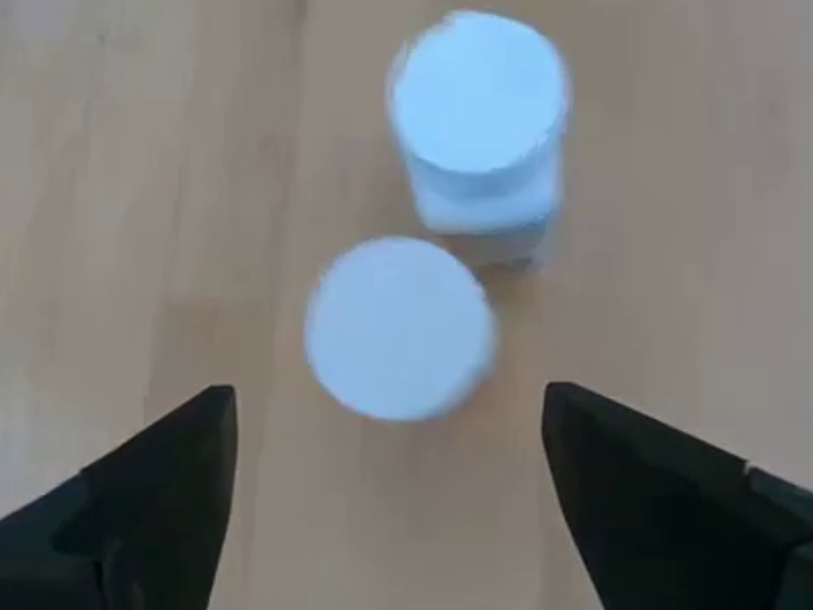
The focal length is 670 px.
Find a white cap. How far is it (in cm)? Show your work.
Location: (403, 323)
Edge pixels: (306, 329), (493, 329)
Size in pixels = 493 - 306 = 187 px
Real size ≈ 4.5 cm
Depth = focal length × real size / size in pixels = 670 × 4.5 / 187 = 16.1 cm
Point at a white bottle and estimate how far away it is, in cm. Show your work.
Location: (479, 79)
Edge pixels: (397, 139), (561, 139)
Size in pixels = 561 - 397 = 164 px
Real size ≈ 3.6 cm
Depth = focal length × real size / size in pixels = 670 × 3.6 / 164 = 14.7 cm
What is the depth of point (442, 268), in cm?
16.1
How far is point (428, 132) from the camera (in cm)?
14.9
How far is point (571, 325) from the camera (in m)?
0.214
